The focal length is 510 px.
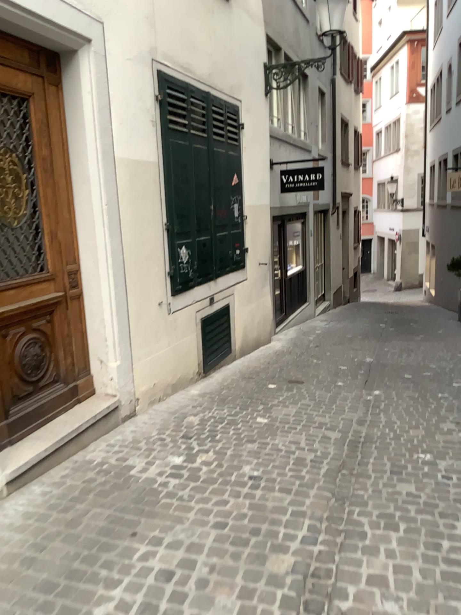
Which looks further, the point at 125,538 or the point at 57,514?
the point at 57,514

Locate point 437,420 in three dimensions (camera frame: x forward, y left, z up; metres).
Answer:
(4.18, -1.68, -0.94)

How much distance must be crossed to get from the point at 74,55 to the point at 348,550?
11.5 feet

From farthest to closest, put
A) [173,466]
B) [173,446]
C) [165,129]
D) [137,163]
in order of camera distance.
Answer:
[165,129] → [137,163] → [173,446] → [173,466]

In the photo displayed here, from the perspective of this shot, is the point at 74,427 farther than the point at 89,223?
No

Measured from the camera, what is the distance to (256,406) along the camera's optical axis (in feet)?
15.0

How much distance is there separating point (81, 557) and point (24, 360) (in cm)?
145

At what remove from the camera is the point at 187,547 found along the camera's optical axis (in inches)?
96.9

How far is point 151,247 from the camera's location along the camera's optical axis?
14.5ft

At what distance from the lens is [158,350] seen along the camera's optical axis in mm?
4625

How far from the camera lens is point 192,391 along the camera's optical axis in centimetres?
493

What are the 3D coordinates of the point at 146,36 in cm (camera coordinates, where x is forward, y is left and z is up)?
(423, 70, 223)

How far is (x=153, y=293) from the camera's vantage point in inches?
177

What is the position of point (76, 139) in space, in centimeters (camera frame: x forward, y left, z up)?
(365, 110, 119)

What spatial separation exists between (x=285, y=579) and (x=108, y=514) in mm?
1046

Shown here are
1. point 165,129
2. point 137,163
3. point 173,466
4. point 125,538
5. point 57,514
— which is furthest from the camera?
point 165,129

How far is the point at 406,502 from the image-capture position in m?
2.85

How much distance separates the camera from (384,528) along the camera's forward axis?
8.50 feet

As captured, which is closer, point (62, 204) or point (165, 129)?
point (62, 204)

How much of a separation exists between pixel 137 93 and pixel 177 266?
155 cm

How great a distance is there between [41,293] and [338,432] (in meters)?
2.43

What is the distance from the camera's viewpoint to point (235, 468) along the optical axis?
331cm

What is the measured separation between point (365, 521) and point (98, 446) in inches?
74.4
